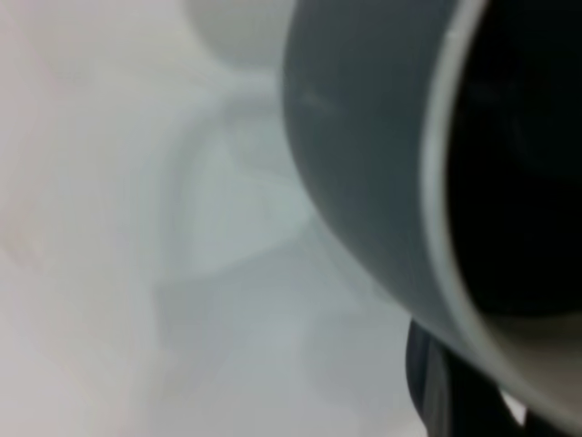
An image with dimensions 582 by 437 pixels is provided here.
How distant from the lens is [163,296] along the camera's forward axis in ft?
0.571

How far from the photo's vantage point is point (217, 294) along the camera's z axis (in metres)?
0.177

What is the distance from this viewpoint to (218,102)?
6.21 inches

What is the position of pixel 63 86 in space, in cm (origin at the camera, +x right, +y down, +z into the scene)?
(-6.0, -3.7, 15.0)

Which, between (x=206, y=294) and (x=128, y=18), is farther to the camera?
(x=206, y=294)

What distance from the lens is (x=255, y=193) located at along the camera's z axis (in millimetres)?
168

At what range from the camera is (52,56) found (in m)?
0.147

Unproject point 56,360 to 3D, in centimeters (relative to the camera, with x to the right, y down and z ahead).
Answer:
(-7.2, 4.3, 17.5)

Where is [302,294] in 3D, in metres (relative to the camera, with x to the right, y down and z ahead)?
(0.005, 0.023, 0.182)

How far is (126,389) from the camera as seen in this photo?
18.2 centimetres

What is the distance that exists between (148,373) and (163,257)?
4.1cm

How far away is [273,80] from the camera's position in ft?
0.519

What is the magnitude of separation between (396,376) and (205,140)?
10.7 centimetres

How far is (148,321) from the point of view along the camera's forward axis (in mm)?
176

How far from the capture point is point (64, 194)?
6.27 inches

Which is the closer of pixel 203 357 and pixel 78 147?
pixel 78 147

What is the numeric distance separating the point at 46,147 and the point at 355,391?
0.129 metres

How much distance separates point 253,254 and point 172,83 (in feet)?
0.186

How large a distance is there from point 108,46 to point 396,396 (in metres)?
0.149
